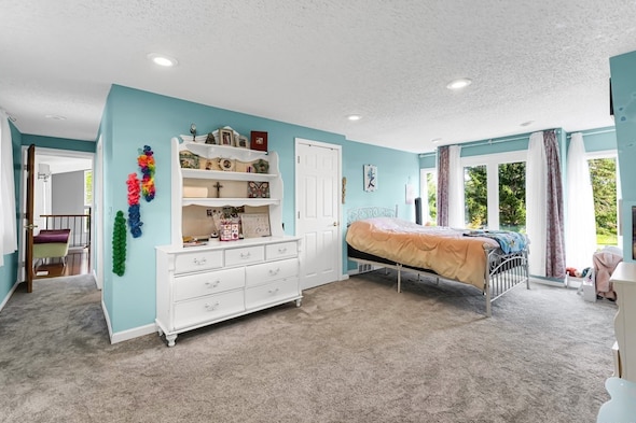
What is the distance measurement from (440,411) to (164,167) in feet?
9.96

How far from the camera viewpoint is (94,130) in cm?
428

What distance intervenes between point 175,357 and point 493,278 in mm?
3386

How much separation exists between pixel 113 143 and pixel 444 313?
3780 millimetres

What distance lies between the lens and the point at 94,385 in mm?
2010

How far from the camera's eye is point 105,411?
1765 millimetres

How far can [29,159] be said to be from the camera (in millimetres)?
4202

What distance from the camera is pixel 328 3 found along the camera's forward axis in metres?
1.59

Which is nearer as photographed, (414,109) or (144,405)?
(144,405)

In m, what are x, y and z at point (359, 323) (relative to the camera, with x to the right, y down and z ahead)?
(0.43, 1.16, 3.04)

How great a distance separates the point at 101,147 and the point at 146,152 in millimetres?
1314

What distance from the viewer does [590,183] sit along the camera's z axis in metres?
4.37

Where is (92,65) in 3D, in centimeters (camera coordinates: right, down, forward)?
(-176, -114, 229)

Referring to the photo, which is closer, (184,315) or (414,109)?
(184,315)

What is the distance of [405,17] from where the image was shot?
1.72 meters

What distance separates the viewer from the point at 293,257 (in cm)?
350

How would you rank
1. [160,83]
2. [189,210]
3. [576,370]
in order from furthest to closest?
[189,210]
[160,83]
[576,370]

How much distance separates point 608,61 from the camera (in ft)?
7.43

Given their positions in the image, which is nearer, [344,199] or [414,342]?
[414,342]

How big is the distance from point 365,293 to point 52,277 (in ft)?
17.1

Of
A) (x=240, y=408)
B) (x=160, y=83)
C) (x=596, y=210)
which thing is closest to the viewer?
(x=240, y=408)

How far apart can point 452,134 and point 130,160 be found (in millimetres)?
4448

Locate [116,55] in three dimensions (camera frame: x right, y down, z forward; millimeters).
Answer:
(-1466, -1140, 2142)
